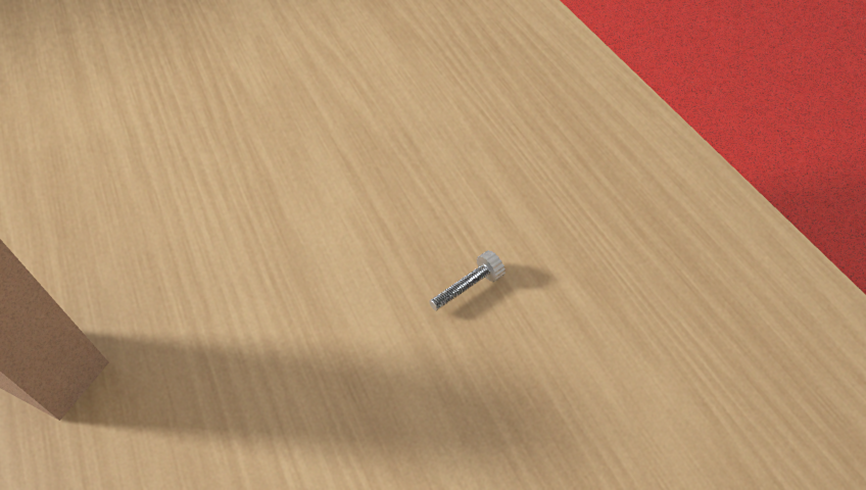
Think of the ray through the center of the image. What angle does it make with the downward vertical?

37 degrees

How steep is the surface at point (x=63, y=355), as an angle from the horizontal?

90 degrees

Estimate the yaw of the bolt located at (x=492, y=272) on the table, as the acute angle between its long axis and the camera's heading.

52 degrees

